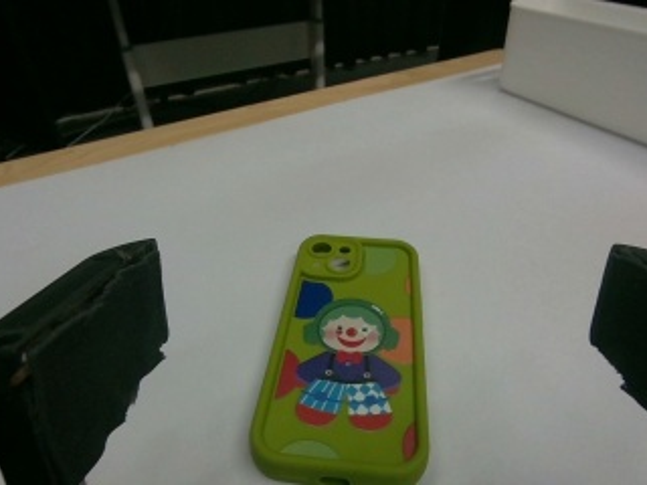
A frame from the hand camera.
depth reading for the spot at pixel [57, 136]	1.438 m
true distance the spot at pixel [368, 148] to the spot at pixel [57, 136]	1.390 m
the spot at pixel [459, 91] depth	0.521 m
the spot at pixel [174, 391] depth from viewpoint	0.215 m
